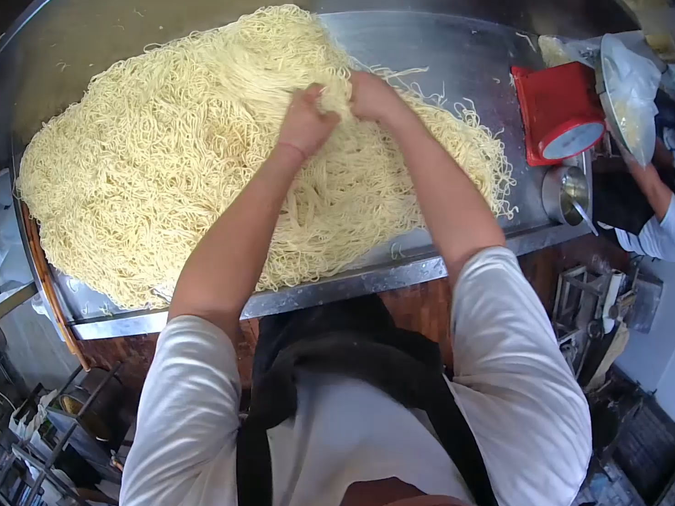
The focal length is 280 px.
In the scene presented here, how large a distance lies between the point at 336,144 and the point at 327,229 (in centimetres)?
16.3

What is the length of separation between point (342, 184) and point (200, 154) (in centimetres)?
25.4

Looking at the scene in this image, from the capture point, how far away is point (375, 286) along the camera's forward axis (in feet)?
1.900

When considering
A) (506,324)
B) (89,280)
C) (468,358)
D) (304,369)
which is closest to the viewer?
(506,324)

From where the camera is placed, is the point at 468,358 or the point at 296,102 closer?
the point at 468,358

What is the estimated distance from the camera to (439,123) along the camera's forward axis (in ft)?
1.503

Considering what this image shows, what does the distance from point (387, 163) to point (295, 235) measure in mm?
209

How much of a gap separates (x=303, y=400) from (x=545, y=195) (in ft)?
2.475

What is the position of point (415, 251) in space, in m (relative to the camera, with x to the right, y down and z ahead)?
(0.170, -0.004, 0.597)

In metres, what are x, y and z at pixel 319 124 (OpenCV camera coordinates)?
(-0.023, -0.181, 0.369)

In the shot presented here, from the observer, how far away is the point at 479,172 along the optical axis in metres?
0.536

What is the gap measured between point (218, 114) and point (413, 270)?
1.613ft

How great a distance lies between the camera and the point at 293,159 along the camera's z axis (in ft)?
1.148

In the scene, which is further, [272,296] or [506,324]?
[272,296]

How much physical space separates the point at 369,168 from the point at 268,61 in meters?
0.256

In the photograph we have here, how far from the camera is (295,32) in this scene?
0.370 metres

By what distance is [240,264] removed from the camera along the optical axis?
1.010 feet

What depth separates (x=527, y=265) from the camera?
1.834 metres

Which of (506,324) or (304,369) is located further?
(304,369)

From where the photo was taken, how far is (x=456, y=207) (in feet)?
1.118

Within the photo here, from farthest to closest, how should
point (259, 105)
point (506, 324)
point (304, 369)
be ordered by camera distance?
point (259, 105) > point (304, 369) > point (506, 324)

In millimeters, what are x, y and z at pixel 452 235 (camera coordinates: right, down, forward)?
(152, -23, 350)

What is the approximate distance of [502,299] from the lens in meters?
0.254
